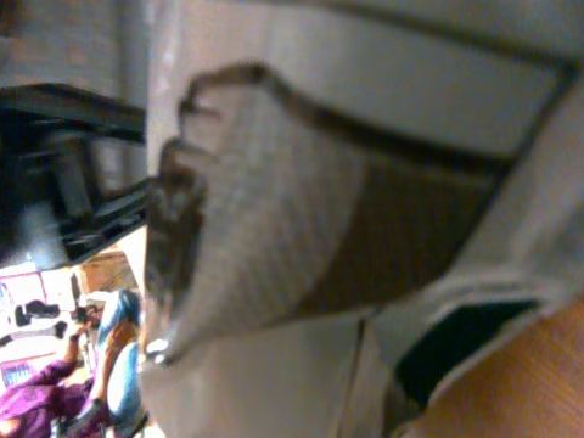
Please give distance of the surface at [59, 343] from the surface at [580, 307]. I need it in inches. Approx. 95.7 inches.
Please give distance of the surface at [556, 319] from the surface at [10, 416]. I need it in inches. Approx. 77.0 inches.
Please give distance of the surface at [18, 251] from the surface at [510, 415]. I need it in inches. Approx. 7.1 inches.
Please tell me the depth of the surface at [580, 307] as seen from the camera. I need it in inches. Approx. 4.0 inches.
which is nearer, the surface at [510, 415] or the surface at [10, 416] The surface at [510, 415].
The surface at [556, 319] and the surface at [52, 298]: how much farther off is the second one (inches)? Approx. 80.7 inches.
